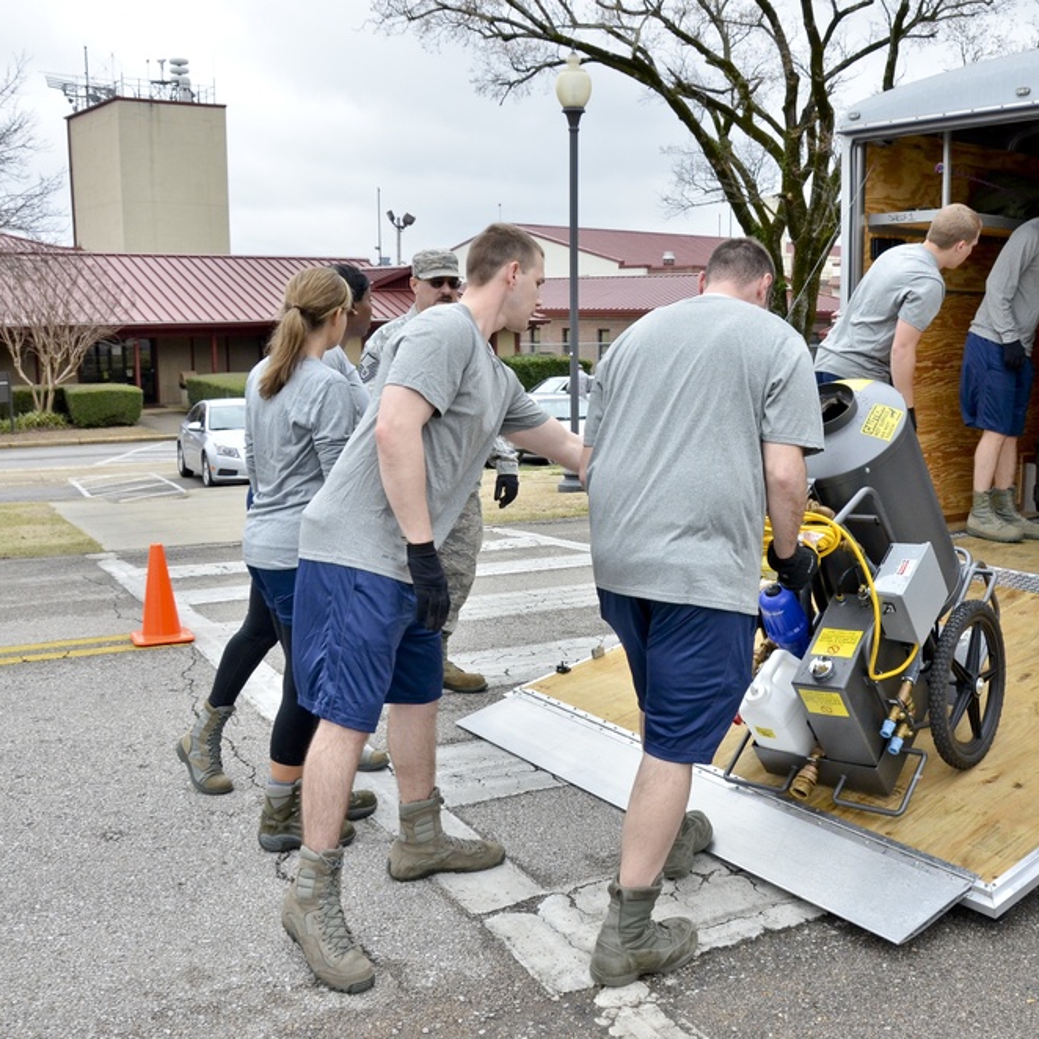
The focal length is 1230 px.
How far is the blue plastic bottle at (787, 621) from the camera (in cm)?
422.7
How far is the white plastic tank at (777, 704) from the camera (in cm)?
412.1
